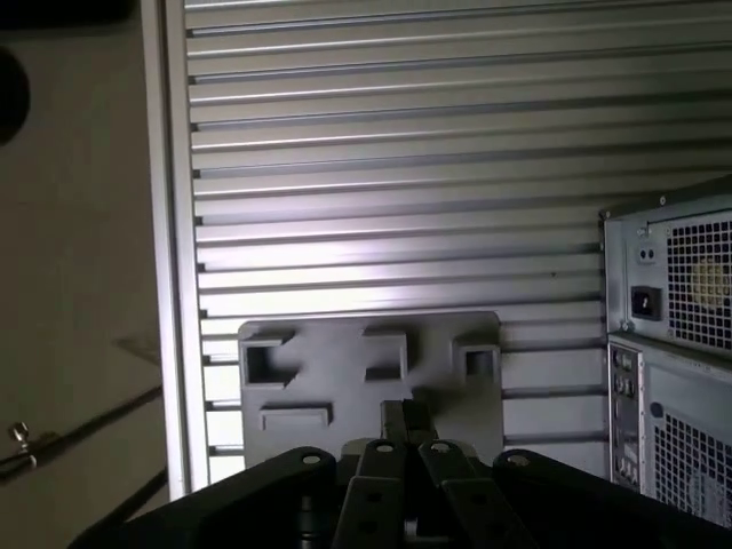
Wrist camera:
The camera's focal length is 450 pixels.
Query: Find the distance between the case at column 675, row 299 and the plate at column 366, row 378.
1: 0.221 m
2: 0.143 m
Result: 1
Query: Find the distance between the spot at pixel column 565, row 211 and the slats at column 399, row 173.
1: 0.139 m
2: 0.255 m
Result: 1
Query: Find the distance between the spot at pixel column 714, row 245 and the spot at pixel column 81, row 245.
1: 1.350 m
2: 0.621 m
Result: 1
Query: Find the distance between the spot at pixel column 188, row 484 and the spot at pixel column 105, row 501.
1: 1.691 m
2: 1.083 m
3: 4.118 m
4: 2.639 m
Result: 2
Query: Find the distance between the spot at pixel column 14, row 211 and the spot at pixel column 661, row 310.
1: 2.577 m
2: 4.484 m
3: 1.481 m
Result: 3
